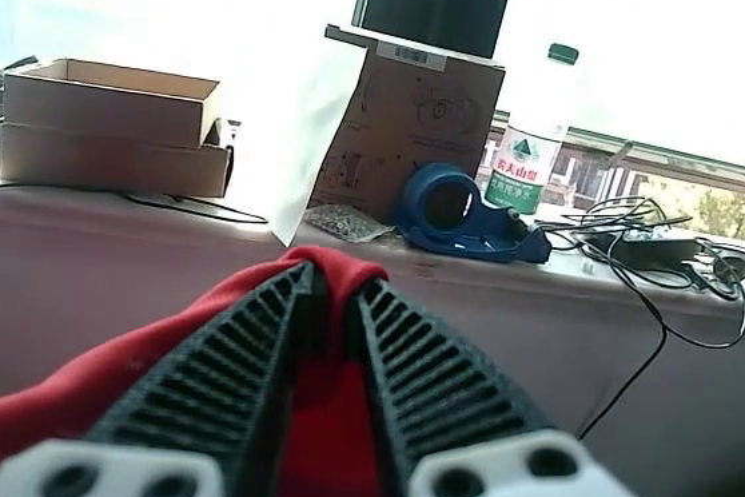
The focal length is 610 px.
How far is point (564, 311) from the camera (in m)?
0.623
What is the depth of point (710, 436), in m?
0.713
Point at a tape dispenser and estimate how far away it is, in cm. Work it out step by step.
Position in the image: (487, 233)
Edge pixels: (406, 184), (509, 261)
Size in pixels = √((509 − 406)² + (261 − 184)²) = 129 px
True size ≈ 12.8 cm
Distance = focal length × true size / size in pixels = 610 × 12.8 / 129 = 60.5 cm
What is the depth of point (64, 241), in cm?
53.3
